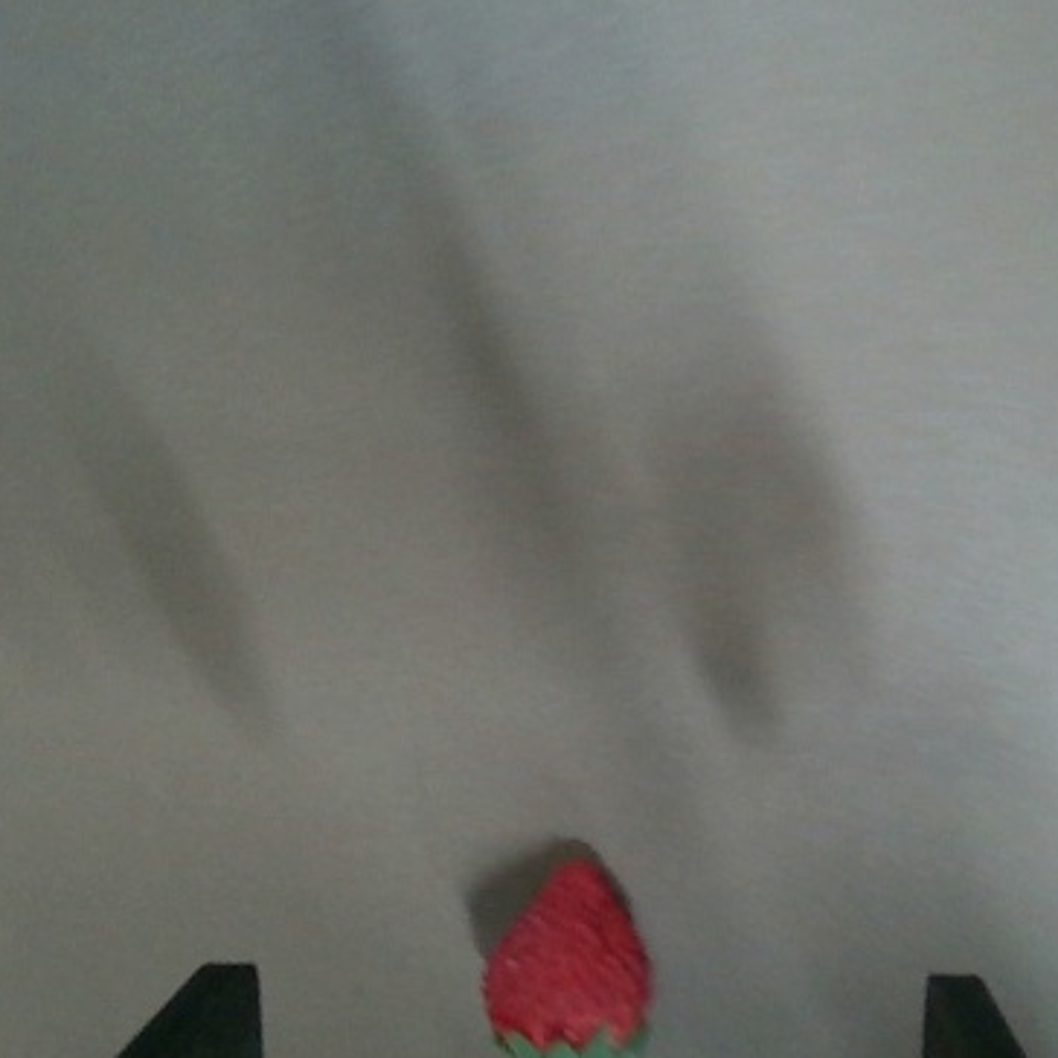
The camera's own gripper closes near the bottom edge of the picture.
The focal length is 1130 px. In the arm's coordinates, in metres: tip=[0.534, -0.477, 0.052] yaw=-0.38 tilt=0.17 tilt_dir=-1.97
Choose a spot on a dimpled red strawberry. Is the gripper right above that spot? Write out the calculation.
Dimpled red strawberry: at (571, 975)
Where the gripper would land: (611, 881)
Offset right in the picture ≈ -0.007 m
Offset up in the picture ≈ -0.010 m
Picture right, in the arm's axes = (cos(yaw), sin(yaw)) = (cos(-0.38), sin(-0.38)) = (0.929, -0.371)
Picture up, in the arm's axes = (-sin(yaw), cos(yaw)) = (0.371, 0.929)
Move = offset right × picture right + offset up × picture up = -0.007 × (0.929, -0.371) + (-0.010) × (0.371, 0.929) = (-0.010, -0.007) m
New position = tip + move = (0.534, -0.477) + (-0.010, -0.007) = (0.524, -0.484) m
Distance to move = √((-0.010)² + (-0.007)²) = 0.012 m
Lined up (within 0.02 m)? 0.012 < 0.02, so yes
